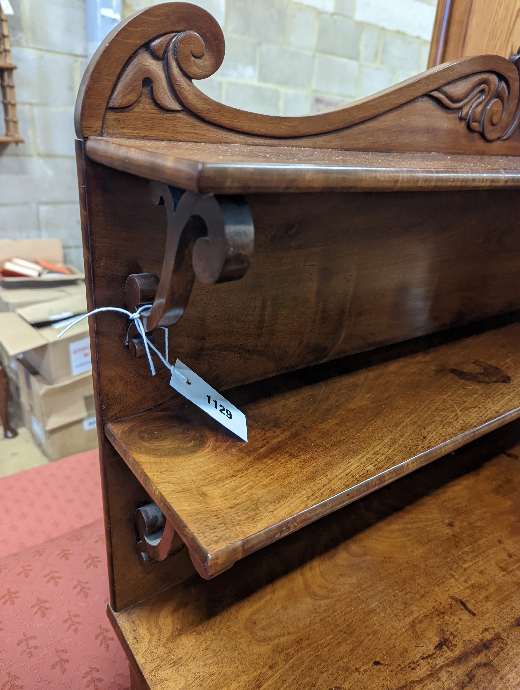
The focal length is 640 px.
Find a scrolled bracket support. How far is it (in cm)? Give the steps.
Position in the image: (191, 254)
Endpoints: (128, 345), (233, 196)
Span in pixels = √((233 − 128)² + (345 − 196)²) = 182 px
True span ≈ 13.0 cm
Distance from the camera = focal length × true span ÷ span in pixels = 640 × 13.0 ÷ 182 = 45.7 cm
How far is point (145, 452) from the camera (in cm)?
54.2
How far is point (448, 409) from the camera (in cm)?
64.0
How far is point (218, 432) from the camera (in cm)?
58.3
